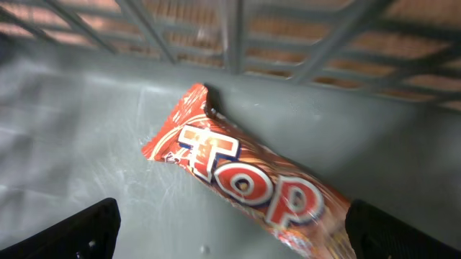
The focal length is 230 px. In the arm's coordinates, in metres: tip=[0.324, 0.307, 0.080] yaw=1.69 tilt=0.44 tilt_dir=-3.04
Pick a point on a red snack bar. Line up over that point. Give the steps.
Red snack bar: pixel (245, 180)
Spot straight below the gripper: (229, 190)
Error right in the picture ≈ 0.009 m
Error up in the picture ≈ 0.006 m
Picture right, in the arm's axes = (cos(yaw), sin(yaw)) = (cos(1.69), sin(1.69)) = (-0.119, 0.993)
Picture up, in the arm's axes = (-sin(yaw), cos(yaw)) = (-0.993, -0.119)
Move = error right · picture right + error up · picture up = 0.009 · (-0.119, 0.993) + 0.006 · (-0.993, -0.119) = (-0.007, 0.008) m
Target = tip + move = (0.324, 0.307) + (-0.007, 0.008) = (0.317, 0.315) m
Distance to move = √((-0.007)² + 0.008²) = 0.011 m
Lined up before moving (within 0.02 m)? 0.011 < 0.02, so yes
